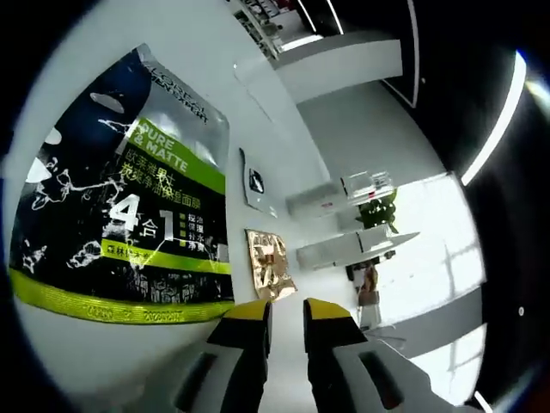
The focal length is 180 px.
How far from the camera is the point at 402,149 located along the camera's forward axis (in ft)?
7.167

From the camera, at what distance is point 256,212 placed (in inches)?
9.03

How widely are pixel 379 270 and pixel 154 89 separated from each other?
2.434 metres

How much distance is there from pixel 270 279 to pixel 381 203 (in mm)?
861

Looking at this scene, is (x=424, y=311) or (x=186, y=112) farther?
(x=424, y=311)

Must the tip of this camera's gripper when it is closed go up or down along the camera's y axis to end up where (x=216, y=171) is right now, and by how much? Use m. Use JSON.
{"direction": "up", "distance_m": 0.095}

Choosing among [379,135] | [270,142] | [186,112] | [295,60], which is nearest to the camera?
[186,112]

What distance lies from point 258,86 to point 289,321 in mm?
535

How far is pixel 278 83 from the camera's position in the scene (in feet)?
2.477

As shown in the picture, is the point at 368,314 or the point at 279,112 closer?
the point at 279,112

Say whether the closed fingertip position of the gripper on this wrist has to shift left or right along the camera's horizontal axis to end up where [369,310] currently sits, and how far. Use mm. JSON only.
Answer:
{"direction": "right", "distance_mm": 1058}

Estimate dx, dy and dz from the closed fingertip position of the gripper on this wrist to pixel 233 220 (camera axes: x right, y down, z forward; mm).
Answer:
(-49, -47, 56)

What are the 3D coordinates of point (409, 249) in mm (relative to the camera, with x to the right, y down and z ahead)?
(1584, 413, 1879)

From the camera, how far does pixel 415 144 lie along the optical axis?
82.67 inches

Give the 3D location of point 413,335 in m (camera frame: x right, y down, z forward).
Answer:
(1.637, 1.486, 1.488)

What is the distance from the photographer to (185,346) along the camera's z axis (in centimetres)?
8.6

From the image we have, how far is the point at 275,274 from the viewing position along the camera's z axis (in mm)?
215

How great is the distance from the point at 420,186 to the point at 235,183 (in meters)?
2.675

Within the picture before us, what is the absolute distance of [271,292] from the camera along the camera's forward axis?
197mm

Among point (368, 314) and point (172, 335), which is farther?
point (368, 314)

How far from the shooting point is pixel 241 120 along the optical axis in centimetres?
25.9

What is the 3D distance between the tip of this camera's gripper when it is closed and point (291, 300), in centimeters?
13.9

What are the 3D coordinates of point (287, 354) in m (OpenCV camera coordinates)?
(0.005, 0.177, 0.188)

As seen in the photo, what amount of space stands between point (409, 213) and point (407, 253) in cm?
52.0

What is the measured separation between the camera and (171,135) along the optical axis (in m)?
0.118

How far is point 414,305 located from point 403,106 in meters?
3.220

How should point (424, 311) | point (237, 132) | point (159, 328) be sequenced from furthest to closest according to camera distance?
1. point (424, 311)
2. point (237, 132)
3. point (159, 328)
